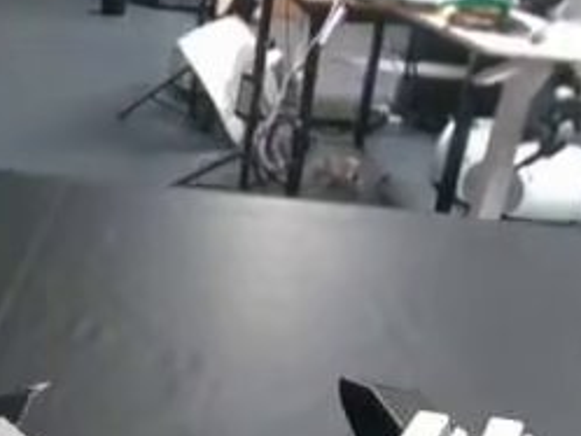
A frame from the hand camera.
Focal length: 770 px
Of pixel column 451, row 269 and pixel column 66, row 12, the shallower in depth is pixel column 451, row 269.
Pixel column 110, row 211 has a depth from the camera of 59.7 centimeters.
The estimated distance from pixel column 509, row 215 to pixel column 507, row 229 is 226.2 centimeters.
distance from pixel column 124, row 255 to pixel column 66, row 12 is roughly 544.1 centimeters
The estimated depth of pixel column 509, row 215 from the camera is 286.3 centimeters.
